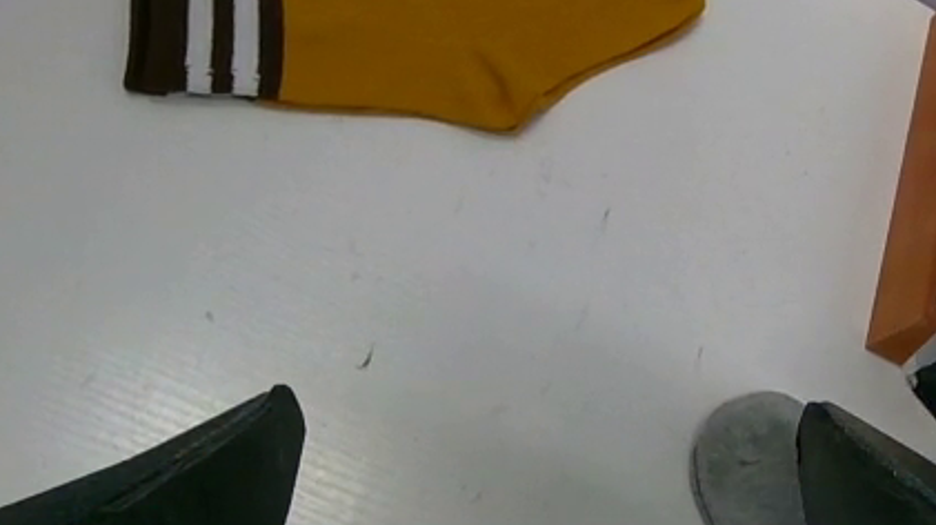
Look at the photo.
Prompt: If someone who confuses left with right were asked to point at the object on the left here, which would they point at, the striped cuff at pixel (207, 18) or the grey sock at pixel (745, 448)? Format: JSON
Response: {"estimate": "the grey sock"}

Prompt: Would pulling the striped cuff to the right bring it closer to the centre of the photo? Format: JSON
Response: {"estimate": "yes"}

